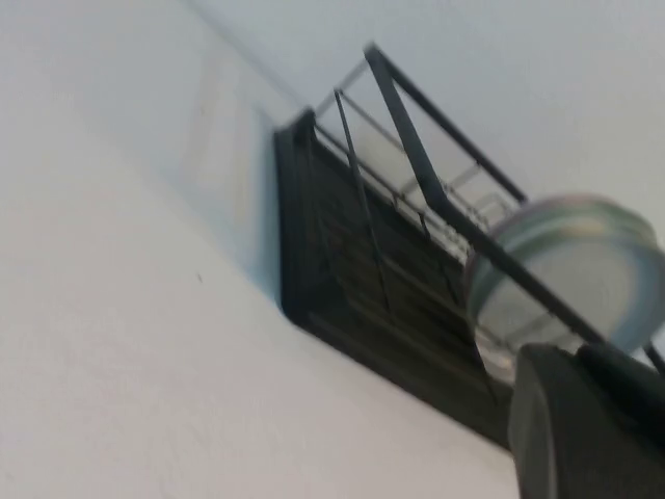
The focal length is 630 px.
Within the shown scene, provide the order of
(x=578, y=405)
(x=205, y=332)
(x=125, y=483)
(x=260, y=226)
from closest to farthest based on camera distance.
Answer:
(x=578, y=405) < (x=125, y=483) < (x=205, y=332) < (x=260, y=226)

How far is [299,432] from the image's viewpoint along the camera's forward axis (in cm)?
35.5

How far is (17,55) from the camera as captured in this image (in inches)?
17.62

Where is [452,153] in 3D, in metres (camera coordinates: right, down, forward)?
(0.150, -0.130, 0.806)

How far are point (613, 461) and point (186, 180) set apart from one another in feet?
1.443

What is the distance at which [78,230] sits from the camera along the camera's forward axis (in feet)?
1.163

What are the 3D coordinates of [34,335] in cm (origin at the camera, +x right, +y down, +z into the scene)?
(-13.3, 3.5, 28.2)

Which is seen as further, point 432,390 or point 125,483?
point 432,390

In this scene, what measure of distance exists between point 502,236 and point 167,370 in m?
0.320

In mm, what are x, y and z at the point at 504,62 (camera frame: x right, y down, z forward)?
(197, -224, 740)

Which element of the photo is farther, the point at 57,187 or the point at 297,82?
the point at 297,82

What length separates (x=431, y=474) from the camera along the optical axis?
1.361 ft

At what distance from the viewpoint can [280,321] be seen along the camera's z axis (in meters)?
0.424

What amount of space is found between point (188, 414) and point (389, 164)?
22.66 inches

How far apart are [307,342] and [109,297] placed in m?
0.142

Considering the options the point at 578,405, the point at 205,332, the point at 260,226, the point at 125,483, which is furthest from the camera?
the point at 260,226

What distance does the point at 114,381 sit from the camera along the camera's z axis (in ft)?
0.964

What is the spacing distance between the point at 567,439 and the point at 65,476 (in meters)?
0.219

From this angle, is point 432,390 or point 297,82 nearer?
point 432,390

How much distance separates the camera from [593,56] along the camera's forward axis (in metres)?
0.729

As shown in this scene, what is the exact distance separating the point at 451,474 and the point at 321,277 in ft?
0.525

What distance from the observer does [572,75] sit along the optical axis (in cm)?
74.2

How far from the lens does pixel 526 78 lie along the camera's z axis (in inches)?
29.42
